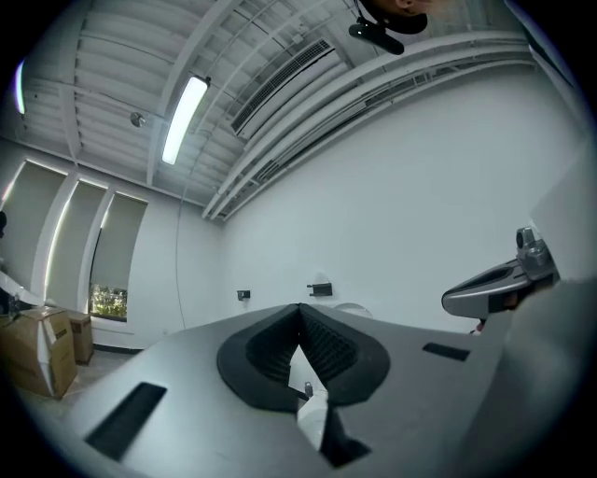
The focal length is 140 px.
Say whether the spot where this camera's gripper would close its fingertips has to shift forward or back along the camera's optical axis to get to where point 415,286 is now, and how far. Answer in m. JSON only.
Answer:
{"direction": "forward", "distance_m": 0.548}

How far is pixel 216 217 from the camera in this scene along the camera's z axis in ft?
9.262

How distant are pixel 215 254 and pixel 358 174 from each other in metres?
2.741

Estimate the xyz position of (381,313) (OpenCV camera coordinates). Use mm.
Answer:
(531, 482, 742)

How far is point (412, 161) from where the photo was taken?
31.69 inches

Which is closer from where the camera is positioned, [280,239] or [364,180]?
[364,180]

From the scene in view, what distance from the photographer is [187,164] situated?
1746 millimetres

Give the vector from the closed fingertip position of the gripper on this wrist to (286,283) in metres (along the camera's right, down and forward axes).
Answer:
(-0.111, 0.403, 1.218)

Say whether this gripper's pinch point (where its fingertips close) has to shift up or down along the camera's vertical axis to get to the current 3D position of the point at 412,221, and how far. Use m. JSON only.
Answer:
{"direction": "up", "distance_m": 0.149}

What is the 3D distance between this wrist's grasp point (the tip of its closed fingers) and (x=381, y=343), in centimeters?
6.7

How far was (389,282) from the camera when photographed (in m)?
0.766

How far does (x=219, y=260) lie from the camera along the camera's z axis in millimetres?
2563

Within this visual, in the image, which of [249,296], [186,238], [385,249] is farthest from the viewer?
[186,238]

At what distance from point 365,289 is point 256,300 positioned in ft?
4.159

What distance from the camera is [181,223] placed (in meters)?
2.196

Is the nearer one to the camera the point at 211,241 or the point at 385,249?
the point at 385,249

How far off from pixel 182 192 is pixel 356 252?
3.028m

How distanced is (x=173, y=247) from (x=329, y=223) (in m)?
2.572

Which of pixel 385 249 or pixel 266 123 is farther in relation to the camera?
pixel 266 123

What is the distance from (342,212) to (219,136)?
1.818 meters

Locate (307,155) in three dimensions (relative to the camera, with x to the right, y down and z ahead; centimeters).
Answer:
(11.6, -94.7, 150.6)

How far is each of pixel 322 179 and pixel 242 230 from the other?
1508 millimetres

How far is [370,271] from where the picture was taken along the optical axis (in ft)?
2.830

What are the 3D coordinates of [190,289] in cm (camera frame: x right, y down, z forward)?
(-181.1, 90.8, 197.4)

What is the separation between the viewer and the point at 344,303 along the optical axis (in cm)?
74.8

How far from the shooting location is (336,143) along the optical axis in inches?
52.91

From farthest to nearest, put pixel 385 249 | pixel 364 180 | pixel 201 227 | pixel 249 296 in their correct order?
pixel 201 227, pixel 249 296, pixel 364 180, pixel 385 249
